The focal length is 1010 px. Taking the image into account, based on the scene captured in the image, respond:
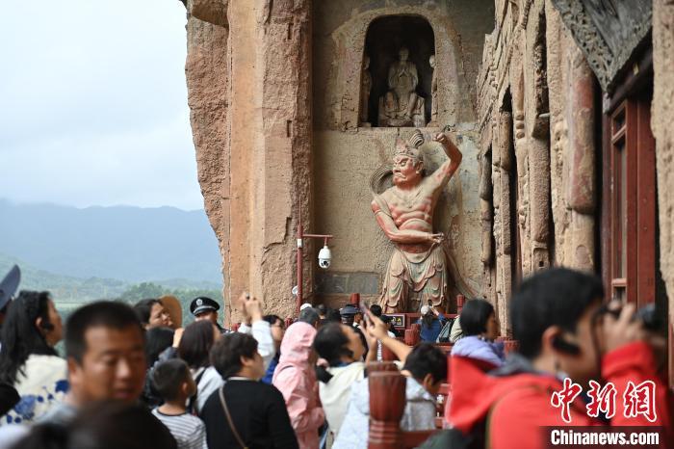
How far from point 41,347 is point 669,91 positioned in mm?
2962

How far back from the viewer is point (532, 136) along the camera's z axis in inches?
366

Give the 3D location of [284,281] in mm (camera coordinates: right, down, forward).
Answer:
(-823, 899, 15844)

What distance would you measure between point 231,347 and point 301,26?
39.4ft

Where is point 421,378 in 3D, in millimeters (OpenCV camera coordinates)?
(370, 674, 4434)

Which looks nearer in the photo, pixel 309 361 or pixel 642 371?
pixel 642 371

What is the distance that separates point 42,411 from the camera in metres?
3.88

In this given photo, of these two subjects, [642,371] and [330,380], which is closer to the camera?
[642,371]

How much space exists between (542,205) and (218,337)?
481 centimetres

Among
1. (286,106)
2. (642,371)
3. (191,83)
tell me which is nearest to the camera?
(642,371)

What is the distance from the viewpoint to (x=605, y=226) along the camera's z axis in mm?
7230

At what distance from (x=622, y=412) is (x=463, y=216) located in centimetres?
1401

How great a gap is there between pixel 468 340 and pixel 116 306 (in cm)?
239

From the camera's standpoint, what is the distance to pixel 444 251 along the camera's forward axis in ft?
52.9

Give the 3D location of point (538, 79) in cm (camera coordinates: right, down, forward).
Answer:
(177, -127, 886)

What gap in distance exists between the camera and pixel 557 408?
234 cm

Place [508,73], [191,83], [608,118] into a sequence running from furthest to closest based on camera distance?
[191,83], [508,73], [608,118]

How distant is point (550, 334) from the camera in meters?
2.31

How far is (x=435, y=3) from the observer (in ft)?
56.4

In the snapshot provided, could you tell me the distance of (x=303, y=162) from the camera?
16.1 m

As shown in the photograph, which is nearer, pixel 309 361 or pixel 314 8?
pixel 309 361

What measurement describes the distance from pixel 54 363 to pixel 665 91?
9.64ft

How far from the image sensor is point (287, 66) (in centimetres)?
1600
